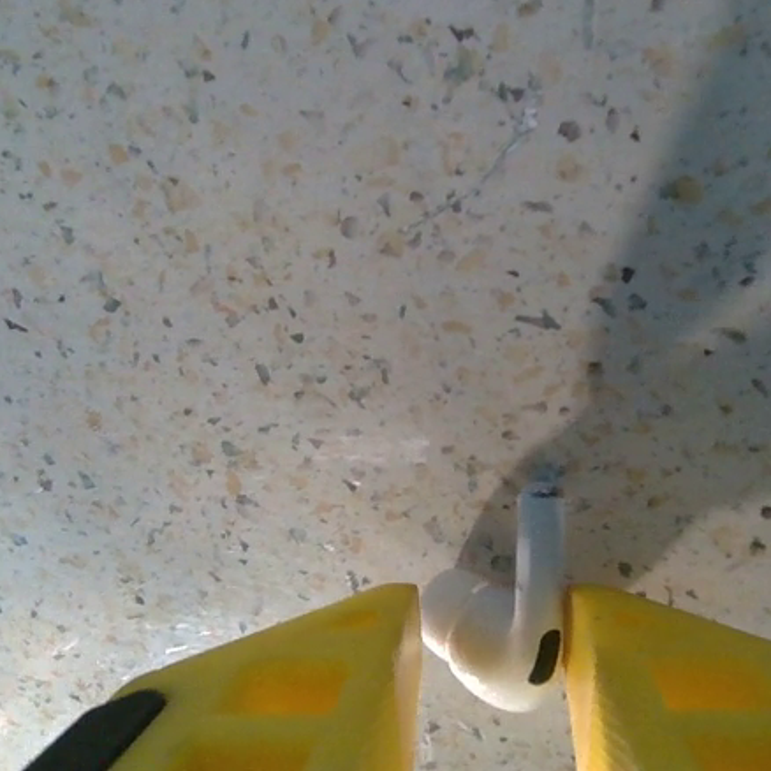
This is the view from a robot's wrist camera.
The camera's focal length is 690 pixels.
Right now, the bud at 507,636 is 0.3 centimetres from the gripper tips.
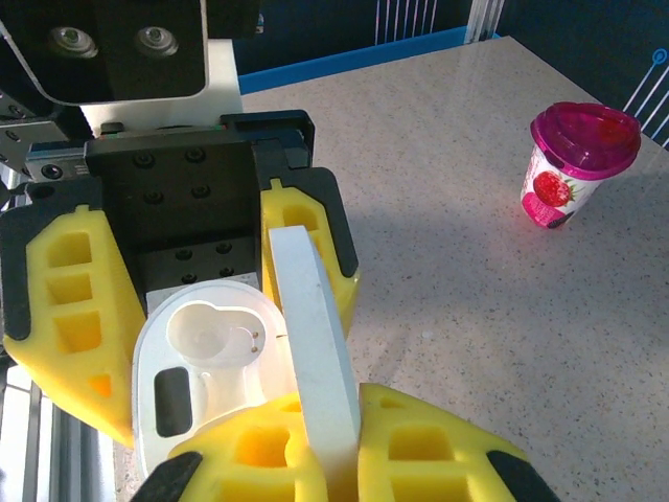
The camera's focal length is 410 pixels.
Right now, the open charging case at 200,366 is 3.5 centimetres from the gripper tips.
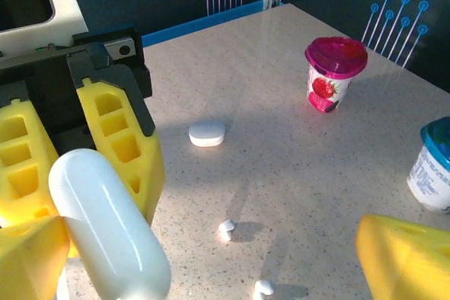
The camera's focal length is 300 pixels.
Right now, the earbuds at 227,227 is 30.9 centimetres from the gripper tips.
